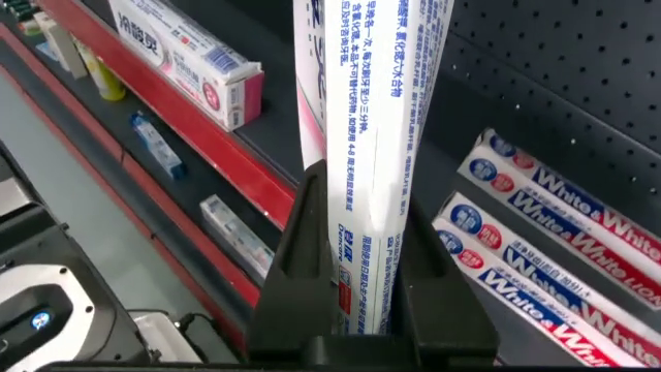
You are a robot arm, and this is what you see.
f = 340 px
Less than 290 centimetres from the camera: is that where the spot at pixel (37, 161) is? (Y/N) Y
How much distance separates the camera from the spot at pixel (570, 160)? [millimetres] Approximately 396 millimetres
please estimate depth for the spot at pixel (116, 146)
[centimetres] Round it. Approximately 85 centimetres
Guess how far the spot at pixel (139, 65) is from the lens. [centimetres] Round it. Approximately 38 centimetres
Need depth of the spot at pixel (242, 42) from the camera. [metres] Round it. Approximately 0.43 metres
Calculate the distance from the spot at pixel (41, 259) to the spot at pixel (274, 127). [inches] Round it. Approximately 13 inches
